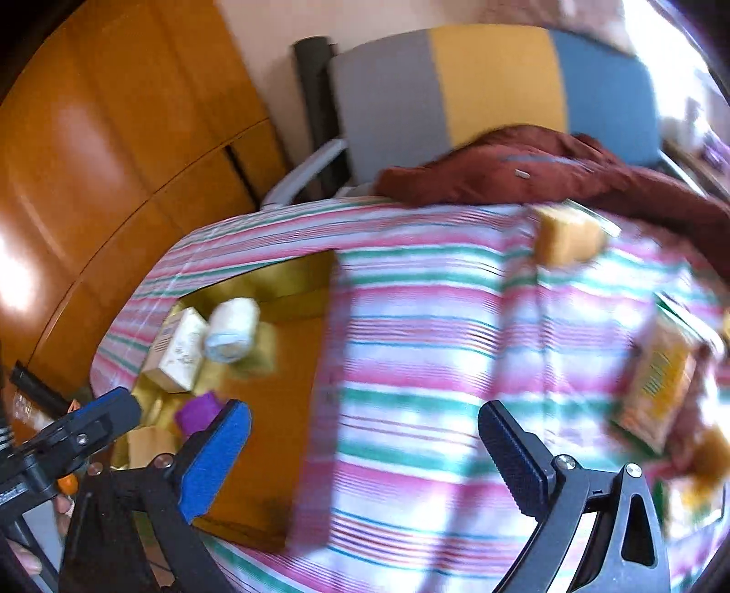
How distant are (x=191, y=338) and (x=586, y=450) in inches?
16.65

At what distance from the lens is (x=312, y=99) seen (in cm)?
82.7

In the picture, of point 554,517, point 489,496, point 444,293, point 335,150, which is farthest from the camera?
point 335,150

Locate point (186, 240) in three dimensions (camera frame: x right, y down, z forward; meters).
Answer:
(-0.515, -0.230, 0.672)

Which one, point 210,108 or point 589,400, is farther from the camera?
point 210,108

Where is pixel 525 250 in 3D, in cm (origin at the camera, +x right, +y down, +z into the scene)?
(18.2, -7.8, 27.3)

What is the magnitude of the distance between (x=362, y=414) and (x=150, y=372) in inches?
10.30

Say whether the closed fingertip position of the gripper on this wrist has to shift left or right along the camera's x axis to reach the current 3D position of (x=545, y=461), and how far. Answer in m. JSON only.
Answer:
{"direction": "right", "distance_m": 0.055}

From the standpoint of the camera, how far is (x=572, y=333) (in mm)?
199

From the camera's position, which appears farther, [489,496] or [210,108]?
[210,108]

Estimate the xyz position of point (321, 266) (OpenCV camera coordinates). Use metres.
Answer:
(-0.047, -0.059, 0.304)

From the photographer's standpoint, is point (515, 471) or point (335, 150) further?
point (335, 150)

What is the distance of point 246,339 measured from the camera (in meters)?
0.281

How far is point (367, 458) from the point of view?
19.3 centimetres

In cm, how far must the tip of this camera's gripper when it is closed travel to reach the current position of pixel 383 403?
9.6

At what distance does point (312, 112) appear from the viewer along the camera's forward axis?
34.36 inches

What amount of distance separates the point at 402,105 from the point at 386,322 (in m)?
0.813

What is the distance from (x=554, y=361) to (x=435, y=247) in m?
0.187

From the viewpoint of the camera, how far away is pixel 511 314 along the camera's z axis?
0.774ft

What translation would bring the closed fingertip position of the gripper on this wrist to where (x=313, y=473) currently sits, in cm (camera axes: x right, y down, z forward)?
(-3.4, 6.4, 3.2)

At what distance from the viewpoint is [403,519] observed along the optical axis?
157 mm

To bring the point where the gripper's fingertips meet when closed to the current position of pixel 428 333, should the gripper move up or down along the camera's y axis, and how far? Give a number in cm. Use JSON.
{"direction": "up", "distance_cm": 2.4}

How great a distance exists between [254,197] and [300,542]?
129.8cm

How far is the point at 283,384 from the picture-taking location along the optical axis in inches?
10.39

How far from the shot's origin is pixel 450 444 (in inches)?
7.30

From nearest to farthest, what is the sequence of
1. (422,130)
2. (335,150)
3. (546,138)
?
1. (546,138)
2. (422,130)
3. (335,150)

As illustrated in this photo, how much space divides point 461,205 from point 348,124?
0.727 metres
